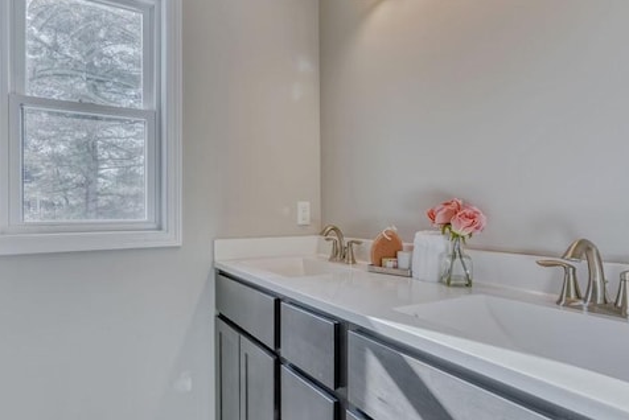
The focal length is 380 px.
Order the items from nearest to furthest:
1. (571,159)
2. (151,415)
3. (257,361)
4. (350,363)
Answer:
1. (350,363)
2. (571,159)
3. (257,361)
4. (151,415)

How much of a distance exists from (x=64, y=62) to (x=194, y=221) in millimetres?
845

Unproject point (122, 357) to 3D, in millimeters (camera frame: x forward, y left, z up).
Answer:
(1550, 804, -615)

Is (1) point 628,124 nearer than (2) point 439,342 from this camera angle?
No

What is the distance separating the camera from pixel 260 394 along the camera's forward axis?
4.37 feet

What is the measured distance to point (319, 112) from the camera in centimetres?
213

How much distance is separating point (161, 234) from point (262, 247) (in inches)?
19.2

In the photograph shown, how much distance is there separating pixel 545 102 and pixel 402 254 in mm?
677

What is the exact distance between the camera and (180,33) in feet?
5.54

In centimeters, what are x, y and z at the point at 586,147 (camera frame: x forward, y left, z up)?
(109, -73, 17)

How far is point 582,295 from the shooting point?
40.8 inches

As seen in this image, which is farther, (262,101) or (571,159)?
(262,101)

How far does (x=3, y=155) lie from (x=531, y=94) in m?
1.83

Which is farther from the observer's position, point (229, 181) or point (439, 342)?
point (229, 181)

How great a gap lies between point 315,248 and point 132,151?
1027 millimetres

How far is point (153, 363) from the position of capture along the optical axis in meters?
1.62

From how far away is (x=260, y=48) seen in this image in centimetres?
194

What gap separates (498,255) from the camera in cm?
127

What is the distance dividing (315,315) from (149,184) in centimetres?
106

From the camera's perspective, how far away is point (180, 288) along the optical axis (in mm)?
1683

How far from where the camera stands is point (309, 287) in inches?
46.8

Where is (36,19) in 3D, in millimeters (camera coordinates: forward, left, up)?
(1491, 1118, 765)

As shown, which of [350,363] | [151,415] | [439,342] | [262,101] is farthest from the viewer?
[262,101]
